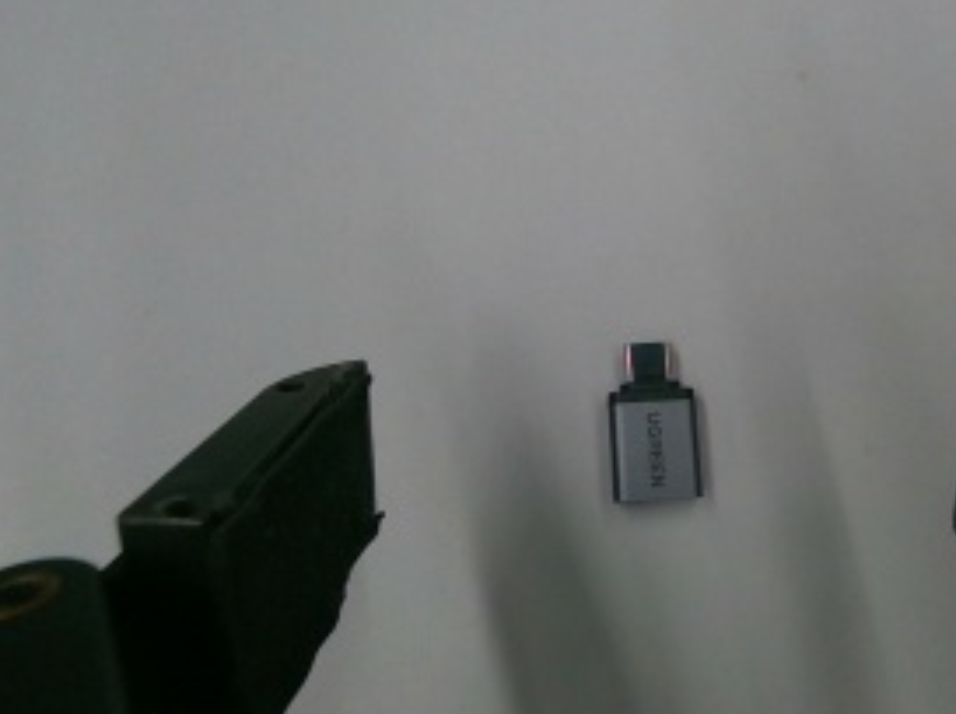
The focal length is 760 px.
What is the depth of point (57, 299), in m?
0.140
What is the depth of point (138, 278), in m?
0.140
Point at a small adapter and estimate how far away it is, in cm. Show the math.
Pixel: (649, 407)
Edges: (649, 343), (658, 497)
Size in pixels = √((658 − 649)² + (497 − 343)²) = 154 px
Actual size ≈ 2.6 cm
Distance from the camera = focal length × actual size / size in pixels = 760 × 2.6 / 154 = 12.8 cm
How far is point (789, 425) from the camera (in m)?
0.132
